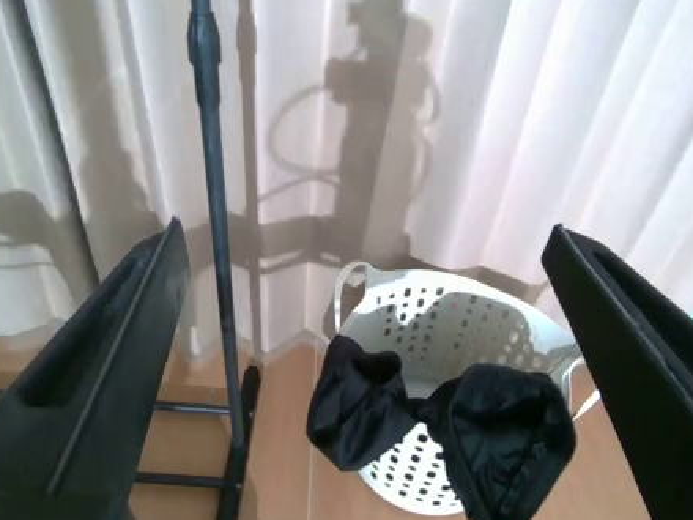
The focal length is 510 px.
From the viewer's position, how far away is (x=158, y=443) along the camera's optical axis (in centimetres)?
103.1

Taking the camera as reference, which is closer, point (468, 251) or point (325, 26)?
point (325, 26)

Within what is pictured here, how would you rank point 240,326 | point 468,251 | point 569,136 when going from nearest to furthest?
point 569,136, point 468,251, point 240,326

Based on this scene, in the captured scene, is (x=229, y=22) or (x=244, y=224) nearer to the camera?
(x=229, y=22)

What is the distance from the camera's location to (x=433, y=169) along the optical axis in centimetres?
94.5

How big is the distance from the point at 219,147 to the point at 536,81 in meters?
0.543

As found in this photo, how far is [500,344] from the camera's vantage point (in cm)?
106.6

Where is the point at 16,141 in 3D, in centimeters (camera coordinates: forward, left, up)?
(86.7, 57.2, 20.7)

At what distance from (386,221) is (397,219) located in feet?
0.090

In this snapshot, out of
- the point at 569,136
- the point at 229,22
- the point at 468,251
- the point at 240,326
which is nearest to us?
the point at 229,22

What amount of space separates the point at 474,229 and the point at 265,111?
0.471 meters

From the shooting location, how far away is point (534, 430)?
0.734 m

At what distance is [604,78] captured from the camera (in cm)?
82.7

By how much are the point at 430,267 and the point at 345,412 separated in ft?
1.357

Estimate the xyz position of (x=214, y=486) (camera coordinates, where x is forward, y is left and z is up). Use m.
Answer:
(0.967, 0.252, -0.435)

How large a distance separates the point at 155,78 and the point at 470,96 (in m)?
0.500

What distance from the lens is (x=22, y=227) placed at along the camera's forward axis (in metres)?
1.034

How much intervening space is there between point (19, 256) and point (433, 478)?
954mm

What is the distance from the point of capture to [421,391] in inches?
45.73

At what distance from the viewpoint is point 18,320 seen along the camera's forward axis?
117.2cm

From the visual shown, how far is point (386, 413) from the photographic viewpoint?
76.1cm

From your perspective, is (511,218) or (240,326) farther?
(240,326)

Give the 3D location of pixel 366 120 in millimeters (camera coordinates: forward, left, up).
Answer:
(876, -34, 237)
